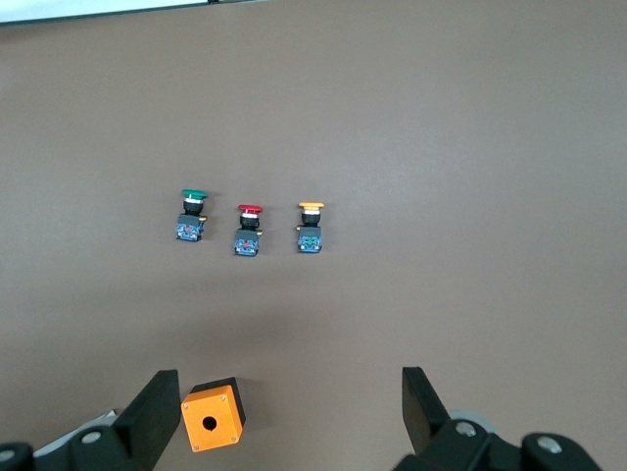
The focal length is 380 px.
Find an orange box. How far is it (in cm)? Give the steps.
Position in the image: (212, 409)
Endpoints: (206, 384), (220, 446)
Size in the image = √((220 − 206)² + (446 − 384)²) = 64 px
Physical size ≈ 9.4 cm
Distance from the camera = focal length × physical size / size in the image = 380 × 9.4 / 64 = 55.8 cm
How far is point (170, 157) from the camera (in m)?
0.60
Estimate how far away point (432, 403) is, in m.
0.12
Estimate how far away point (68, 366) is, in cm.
62.2
